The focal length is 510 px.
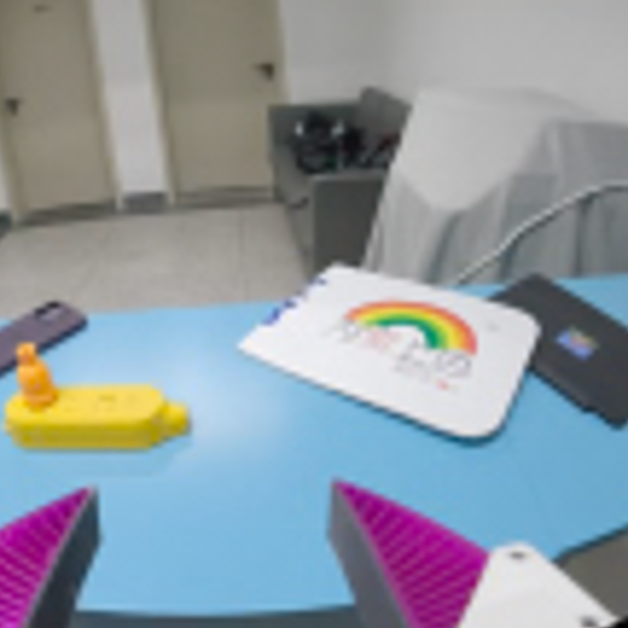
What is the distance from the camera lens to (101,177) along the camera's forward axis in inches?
139.77

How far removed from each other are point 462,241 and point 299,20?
2.931 m

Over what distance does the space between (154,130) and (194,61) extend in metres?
0.596

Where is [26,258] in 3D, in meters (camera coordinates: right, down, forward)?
(-1.843, -0.357, 2.907)

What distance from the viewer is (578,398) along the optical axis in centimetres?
46.6

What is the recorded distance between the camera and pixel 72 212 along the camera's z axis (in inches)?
139.73

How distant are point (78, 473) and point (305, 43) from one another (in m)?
3.486

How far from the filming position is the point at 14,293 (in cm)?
249.4

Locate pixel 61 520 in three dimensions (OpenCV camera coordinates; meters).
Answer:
(-0.068, 0.060, 0.123)

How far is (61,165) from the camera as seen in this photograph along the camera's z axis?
11.273 feet

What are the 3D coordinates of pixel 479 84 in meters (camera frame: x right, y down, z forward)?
(0.765, -0.959, 1.961)

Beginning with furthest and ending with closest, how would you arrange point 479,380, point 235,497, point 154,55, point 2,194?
point 2,194
point 154,55
point 479,380
point 235,497

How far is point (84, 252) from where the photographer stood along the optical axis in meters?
2.945

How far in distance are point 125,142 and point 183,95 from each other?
0.547 meters

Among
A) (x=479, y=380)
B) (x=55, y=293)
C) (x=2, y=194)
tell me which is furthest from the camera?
(x=2, y=194)

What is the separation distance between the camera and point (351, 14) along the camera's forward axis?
316.7 centimetres

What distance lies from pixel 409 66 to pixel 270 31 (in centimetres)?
120.6

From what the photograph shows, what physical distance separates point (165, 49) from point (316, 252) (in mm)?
2303

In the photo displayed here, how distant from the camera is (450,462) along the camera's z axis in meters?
0.416

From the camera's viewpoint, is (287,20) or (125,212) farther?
(125,212)

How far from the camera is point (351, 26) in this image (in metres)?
3.210

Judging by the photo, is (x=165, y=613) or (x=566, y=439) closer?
(x=165, y=613)

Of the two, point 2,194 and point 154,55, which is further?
point 2,194
